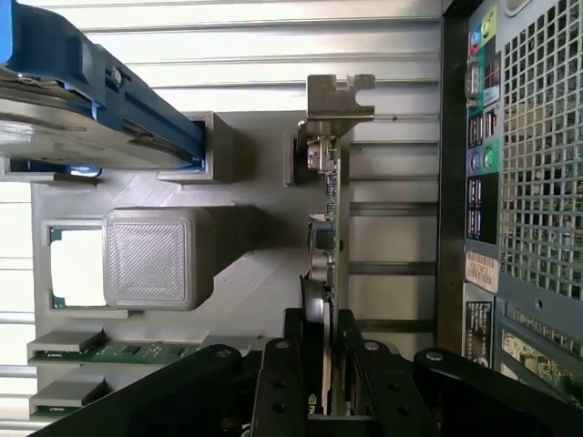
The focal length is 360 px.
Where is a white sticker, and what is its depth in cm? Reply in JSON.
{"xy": [483, 269], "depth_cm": 19.5}
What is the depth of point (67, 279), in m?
0.23
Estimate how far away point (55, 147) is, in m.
0.17
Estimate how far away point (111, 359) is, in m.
0.23
